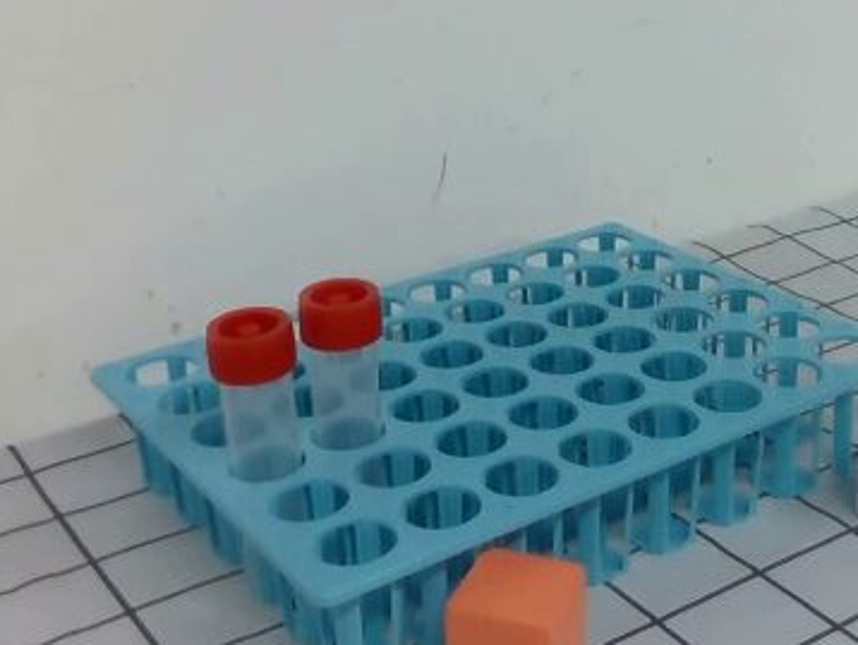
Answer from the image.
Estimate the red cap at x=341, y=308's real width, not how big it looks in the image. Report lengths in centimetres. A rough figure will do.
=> 3 centimetres
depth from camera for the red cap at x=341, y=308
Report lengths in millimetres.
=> 513 millimetres
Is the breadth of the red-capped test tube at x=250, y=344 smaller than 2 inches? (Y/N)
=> Y
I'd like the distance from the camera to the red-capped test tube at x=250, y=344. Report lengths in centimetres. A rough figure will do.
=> 49 centimetres
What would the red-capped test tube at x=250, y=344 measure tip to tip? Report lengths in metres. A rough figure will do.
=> 0.06 metres
